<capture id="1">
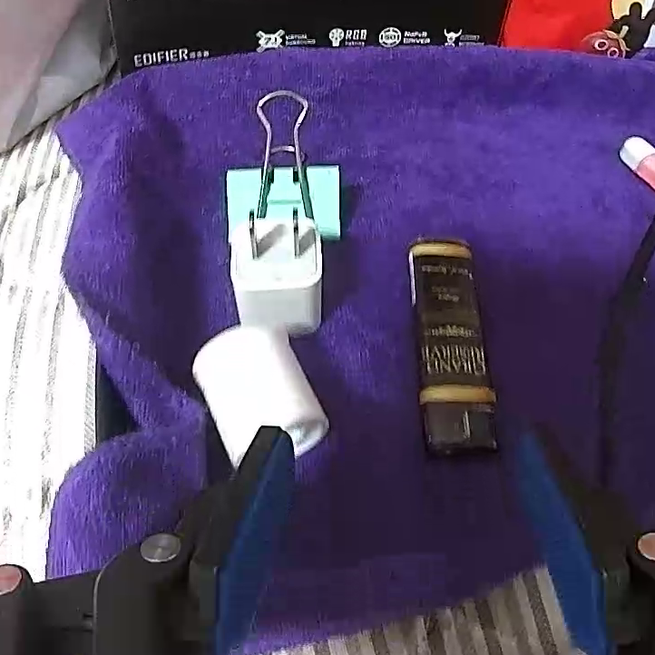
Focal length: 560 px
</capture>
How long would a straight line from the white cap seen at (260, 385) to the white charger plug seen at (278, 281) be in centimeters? 3.2 centimeters
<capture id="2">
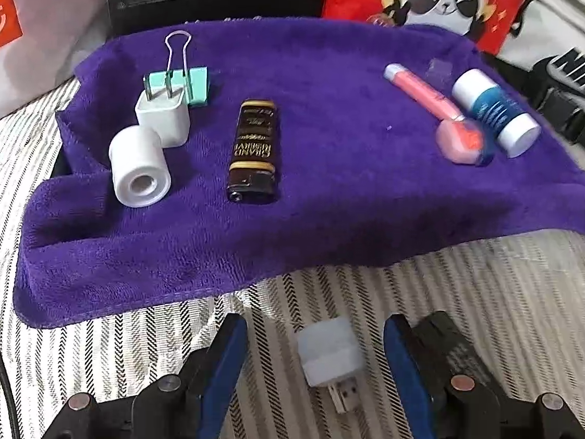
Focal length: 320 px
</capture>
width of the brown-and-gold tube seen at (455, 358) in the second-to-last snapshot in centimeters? Close to 2.1 centimeters.
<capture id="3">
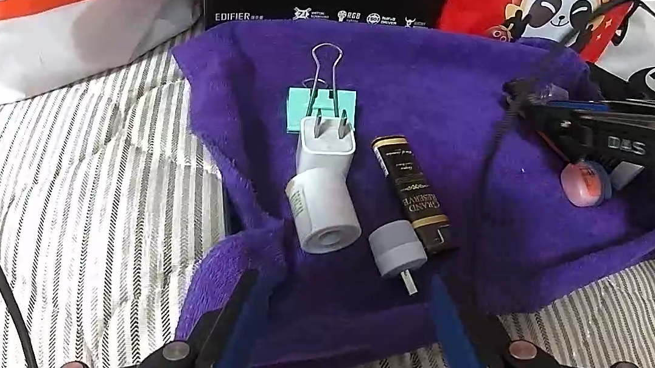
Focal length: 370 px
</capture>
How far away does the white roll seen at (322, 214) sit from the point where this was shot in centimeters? Approximately 16.1 centimeters.
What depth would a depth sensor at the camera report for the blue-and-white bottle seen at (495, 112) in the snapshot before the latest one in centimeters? It's about 20.1 centimeters away.
